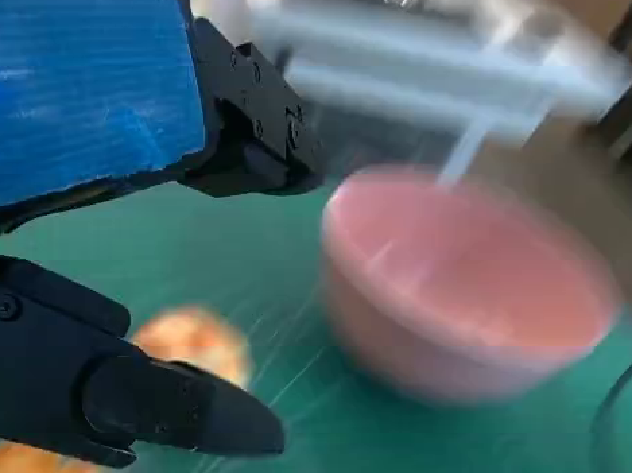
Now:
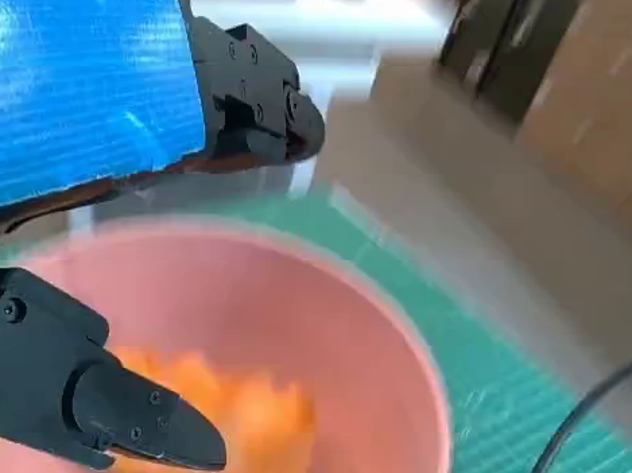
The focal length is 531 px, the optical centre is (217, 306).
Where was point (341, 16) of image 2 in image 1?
[528, 69]
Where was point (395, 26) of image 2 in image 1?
[573, 85]
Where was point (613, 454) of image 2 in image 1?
out of view
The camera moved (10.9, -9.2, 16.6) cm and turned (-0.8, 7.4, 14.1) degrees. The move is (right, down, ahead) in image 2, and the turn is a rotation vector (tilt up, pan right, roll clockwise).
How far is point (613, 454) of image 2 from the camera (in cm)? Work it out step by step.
Same point in image 1: out of view, so can't triangulate
Depth ≈ 30.0 cm
